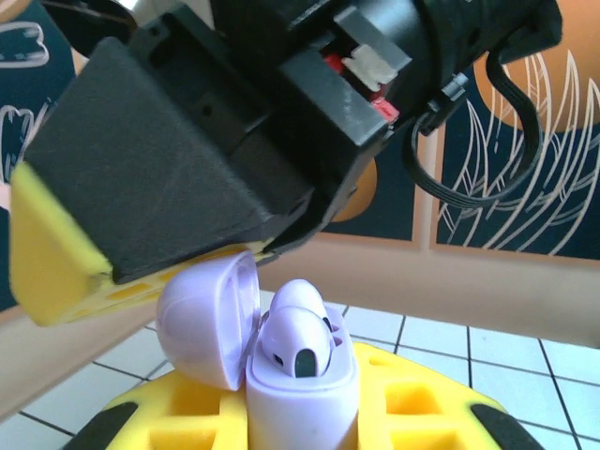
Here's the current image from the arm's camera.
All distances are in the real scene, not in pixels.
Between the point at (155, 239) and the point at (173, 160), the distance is 0.7 inches.
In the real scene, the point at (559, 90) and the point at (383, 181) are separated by 11.4 inches, point to point.
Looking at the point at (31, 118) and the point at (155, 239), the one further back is the point at (31, 118).
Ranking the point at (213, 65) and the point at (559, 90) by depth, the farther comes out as the point at (559, 90).
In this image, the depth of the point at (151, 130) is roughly 3.1 inches.
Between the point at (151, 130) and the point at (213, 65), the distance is 1.0 inches.
